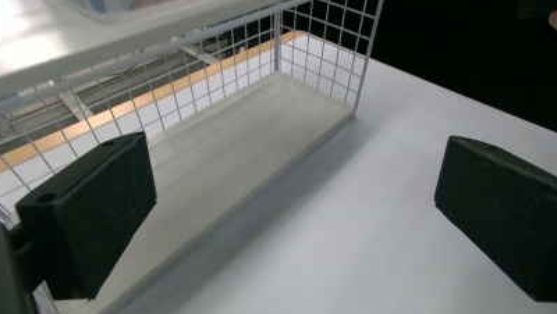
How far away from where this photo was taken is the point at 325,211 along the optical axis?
0.32m

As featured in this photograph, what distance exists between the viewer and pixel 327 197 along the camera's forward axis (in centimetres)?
33.4

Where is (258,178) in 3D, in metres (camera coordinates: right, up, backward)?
(-0.022, -0.024, -0.332)

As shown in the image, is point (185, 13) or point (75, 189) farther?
point (185, 13)

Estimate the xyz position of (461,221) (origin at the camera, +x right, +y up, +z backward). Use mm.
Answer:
(52, -18, -86)

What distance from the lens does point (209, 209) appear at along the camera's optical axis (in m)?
0.30

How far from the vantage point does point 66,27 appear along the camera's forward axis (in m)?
0.15

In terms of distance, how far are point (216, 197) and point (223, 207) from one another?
1.5cm

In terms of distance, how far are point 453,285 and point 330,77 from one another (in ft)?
1.14

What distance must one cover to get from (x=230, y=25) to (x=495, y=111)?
44.5 centimetres

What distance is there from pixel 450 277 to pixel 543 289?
0.807ft

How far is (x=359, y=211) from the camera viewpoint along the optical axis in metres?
0.32

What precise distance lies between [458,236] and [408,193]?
6.4 cm

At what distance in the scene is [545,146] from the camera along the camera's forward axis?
406mm

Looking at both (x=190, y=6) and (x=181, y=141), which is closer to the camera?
(x=190, y=6)

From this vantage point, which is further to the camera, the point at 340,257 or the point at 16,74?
the point at 340,257

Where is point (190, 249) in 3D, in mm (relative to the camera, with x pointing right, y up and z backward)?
(-83, -87, -284)

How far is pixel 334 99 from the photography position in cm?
44.1

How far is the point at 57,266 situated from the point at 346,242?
0.878ft

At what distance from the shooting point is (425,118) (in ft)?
1.44

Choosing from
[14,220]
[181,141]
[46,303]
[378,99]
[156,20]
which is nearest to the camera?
[156,20]

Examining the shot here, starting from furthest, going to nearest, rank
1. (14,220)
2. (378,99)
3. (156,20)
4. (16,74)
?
(378,99), (14,220), (156,20), (16,74)

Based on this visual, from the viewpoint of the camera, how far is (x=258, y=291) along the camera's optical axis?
10.27 inches
